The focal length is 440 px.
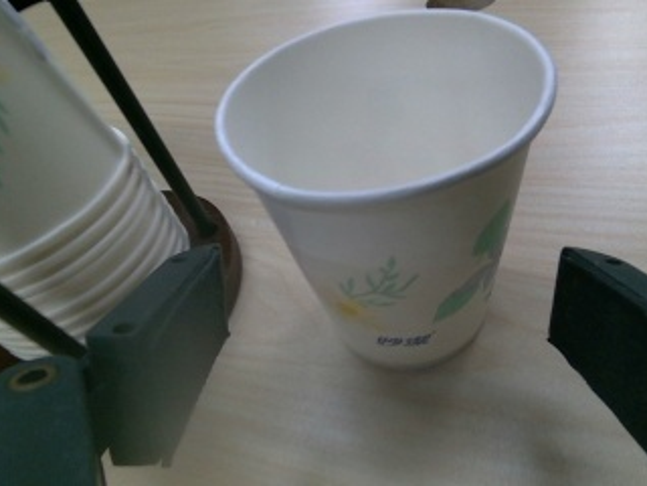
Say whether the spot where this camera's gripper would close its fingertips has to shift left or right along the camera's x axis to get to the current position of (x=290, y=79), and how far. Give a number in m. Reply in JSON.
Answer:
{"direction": "left", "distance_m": 0.024}

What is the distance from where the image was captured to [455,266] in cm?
9.1

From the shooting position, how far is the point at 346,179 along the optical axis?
0.13 meters

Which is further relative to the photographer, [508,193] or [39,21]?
[39,21]

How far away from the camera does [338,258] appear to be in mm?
88

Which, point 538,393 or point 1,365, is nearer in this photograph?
point 538,393

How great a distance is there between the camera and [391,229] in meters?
0.08

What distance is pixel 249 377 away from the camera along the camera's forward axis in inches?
5.63

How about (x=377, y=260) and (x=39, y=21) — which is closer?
(x=377, y=260)

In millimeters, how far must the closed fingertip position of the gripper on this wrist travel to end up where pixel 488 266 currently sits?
26

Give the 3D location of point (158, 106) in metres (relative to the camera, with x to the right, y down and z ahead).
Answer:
(-0.107, -0.089, 0.291)

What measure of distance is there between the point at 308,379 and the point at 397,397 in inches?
1.12

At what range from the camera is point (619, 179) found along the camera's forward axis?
16.3cm

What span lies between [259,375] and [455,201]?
95 mm

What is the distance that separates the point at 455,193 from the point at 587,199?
0.12 m

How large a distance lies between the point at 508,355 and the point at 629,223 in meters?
0.07

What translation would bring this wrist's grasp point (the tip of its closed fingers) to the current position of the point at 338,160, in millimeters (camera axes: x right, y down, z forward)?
(-11, -31, 19)

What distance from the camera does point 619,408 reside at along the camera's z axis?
0.07 metres

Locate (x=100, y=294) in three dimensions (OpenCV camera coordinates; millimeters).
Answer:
(-67, 16, 135)

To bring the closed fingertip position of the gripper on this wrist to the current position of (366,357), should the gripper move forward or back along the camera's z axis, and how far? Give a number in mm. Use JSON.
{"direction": "forward", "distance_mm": 22}

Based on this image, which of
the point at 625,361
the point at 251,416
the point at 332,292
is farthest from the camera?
the point at 251,416

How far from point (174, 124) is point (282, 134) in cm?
17.9

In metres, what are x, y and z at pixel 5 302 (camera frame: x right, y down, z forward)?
(-0.076, 0.014, 0.109)

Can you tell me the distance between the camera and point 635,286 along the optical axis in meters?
0.07

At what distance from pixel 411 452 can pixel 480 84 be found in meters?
0.10

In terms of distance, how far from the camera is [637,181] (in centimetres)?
16.0

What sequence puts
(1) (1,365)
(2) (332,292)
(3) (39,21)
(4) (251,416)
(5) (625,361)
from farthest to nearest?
(3) (39,21)
(1) (1,365)
(4) (251,416)
(2) (332,292)
(5) (625,361)
